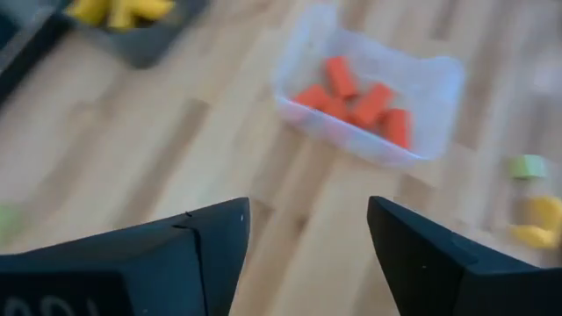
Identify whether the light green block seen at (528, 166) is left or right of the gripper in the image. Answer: Right for the light green block seen at (528, 166).
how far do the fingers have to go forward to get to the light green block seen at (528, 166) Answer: The light green block seen at (528, 166): 26.3 centimeters.
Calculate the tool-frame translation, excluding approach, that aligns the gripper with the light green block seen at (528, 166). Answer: You'd move 32.2 centimeters to the right and 8.2 centimeters down.
